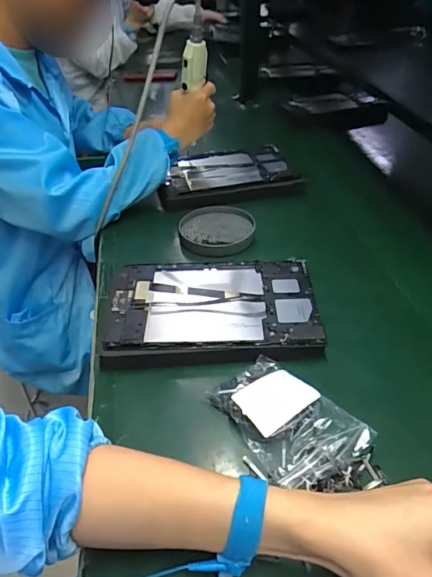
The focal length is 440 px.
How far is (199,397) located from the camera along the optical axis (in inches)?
17.64

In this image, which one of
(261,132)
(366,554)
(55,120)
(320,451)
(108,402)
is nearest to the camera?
(366,554)

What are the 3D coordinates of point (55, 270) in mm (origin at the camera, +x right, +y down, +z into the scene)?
(-301, -33, 807)

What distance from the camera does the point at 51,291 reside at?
812mm

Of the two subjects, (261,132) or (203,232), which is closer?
(203,232)

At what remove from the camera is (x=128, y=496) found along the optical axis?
0.944ft

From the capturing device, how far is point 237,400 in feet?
1.33

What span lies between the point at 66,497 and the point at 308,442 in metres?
0.20

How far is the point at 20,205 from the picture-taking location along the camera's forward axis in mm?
644

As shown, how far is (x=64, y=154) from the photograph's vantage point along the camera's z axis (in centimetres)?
64.6

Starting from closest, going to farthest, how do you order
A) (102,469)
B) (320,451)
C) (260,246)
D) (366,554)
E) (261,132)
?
1. (366,554)
2. (102,469)
3. (320,451)
4. (260,246)
5. (261,132)

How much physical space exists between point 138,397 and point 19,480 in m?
0.19

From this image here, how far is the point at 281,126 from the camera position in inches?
41.14

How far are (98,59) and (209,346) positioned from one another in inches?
53.30

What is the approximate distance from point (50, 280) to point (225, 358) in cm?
47.4

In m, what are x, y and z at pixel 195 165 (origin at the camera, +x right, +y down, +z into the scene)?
(-0.040, -0.235, 0.838)

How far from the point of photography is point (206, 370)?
477 mm

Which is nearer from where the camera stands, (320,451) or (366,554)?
(366,554)

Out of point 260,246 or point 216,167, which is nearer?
point 260,246

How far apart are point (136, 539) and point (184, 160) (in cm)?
67.9

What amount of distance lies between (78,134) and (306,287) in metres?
0.65

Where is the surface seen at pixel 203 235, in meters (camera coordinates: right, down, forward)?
(-0.020, -0.081, 0.665)

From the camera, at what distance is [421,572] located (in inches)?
9.71
